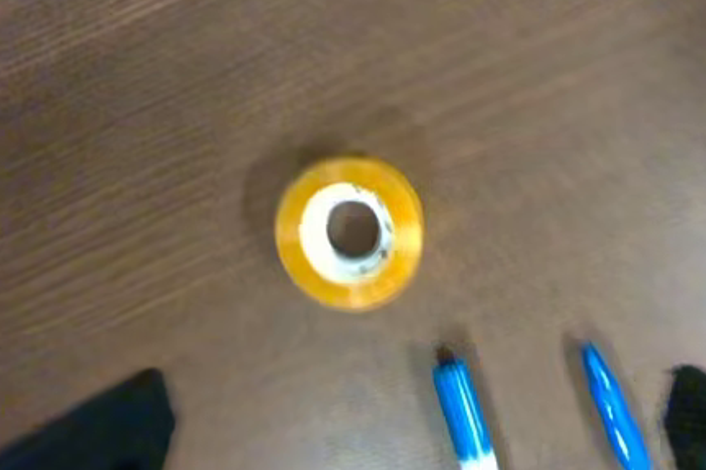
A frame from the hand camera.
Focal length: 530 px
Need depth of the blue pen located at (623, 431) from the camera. The depth is 21.1cm.
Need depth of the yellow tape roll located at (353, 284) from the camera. The depth is 19.7cm.
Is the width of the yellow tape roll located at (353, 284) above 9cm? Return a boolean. false
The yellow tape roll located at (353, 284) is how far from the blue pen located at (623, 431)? That's roughly 12.3cm.
